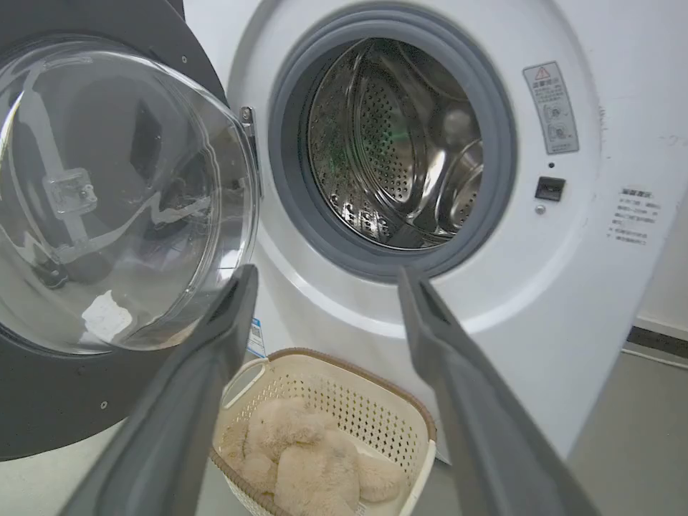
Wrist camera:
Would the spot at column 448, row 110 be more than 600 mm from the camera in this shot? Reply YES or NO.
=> YES
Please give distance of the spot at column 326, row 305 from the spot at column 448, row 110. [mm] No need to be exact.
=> about 464 mm
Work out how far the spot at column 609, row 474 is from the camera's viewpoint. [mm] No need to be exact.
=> about 581 mm
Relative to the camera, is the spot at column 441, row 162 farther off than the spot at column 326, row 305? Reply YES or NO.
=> YES
